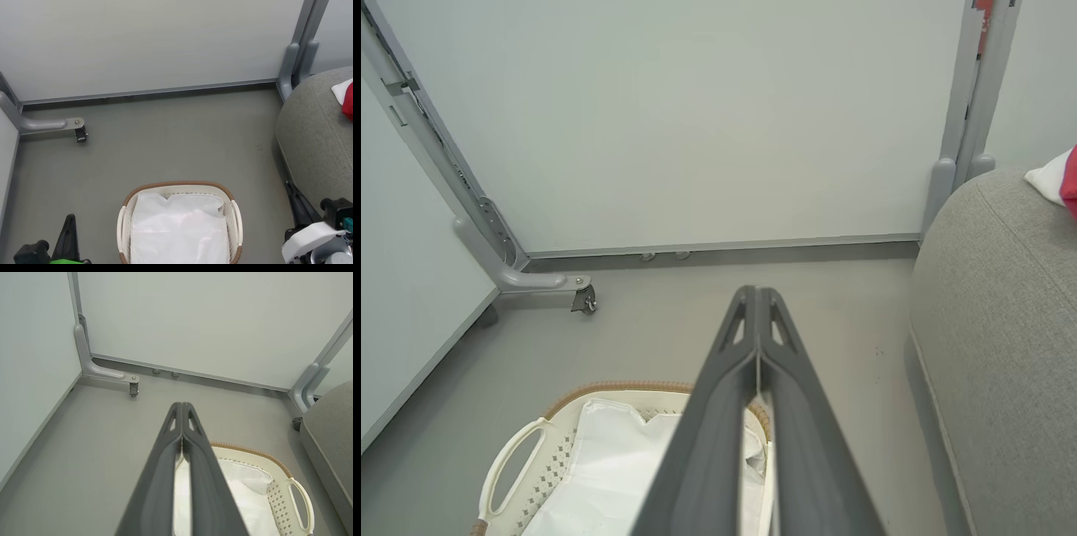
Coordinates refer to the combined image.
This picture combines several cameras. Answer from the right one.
[request] Relative to the camera, is the seat at column 1050, row 335 farther off than pixel column 408, row 497? True or false?
[reply] False
[request] Which object, pixel column 523, row 88 or pixel column 965, row 390, has more distance to the camera?
[reply] I'd go with pixel column 523, row 88.
[request] Estimate the camera's range to pixel column 396, row 149.
[reply] The camera is 64.0 cm from pixel column 396, row 149.
[request] If you measured straight from the seat at column 1050, row 335 to pixel column 1002, row 426 with a ruler, what would you get?
[reply] About 8.1 cm, straight-line.
[request] which one is more distant pixel column 558, row 461 or pixel column 1002, row 426
[reply] That's pixel column 558, row 461.
[request] What is the direct line distance between pixel column 523, row 88 and pixel column 965, row 390?
[reply] roughly 82.5 cm
[request] What's the distance to pixel column 644, row 264 from the camera position?
[reply] 95.6 cm from the camera.
